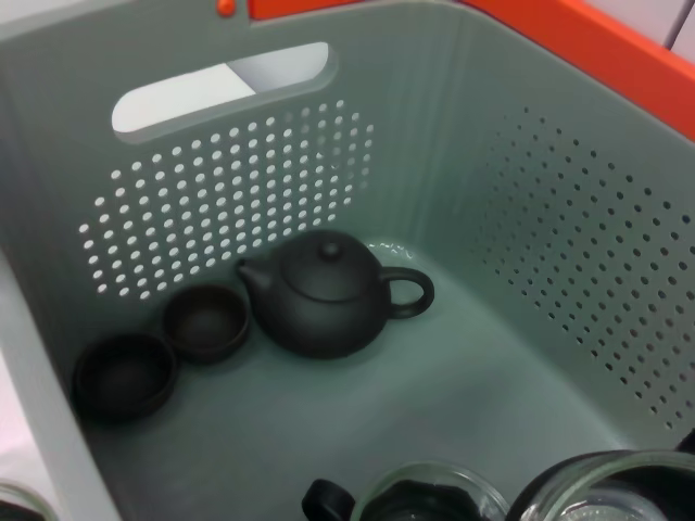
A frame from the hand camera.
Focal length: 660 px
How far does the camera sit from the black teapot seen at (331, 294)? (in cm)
The estimated depth of the black teapot seen at (331, 294) from the camera is 35.5 centimeters.
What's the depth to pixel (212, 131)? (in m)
Pixel (212, 131) is at a depth of 0.325 meters.
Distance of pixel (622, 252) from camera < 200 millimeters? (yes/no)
no
